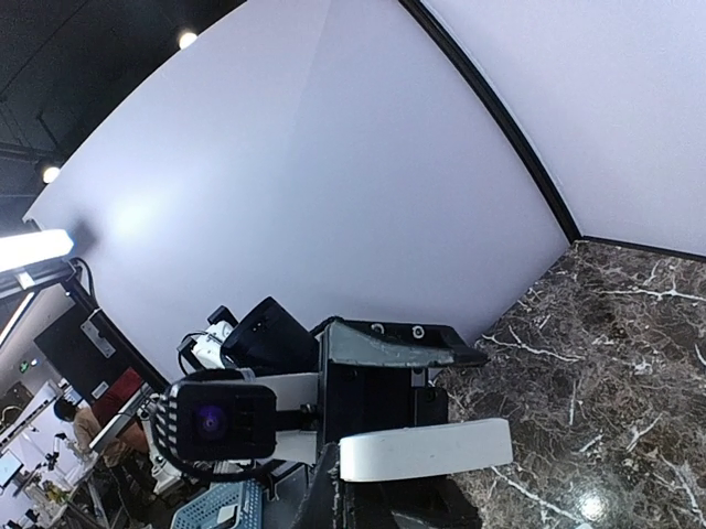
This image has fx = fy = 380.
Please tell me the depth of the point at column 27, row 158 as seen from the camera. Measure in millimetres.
About 2493 mm.

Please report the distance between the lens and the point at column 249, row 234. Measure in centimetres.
About 77.2 cm.

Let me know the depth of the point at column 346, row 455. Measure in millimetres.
Maybe 72 mm.

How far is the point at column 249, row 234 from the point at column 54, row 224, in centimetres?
Just about 48.1 cm.

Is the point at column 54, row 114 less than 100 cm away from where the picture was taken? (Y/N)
N

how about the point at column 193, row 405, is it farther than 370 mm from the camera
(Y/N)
N

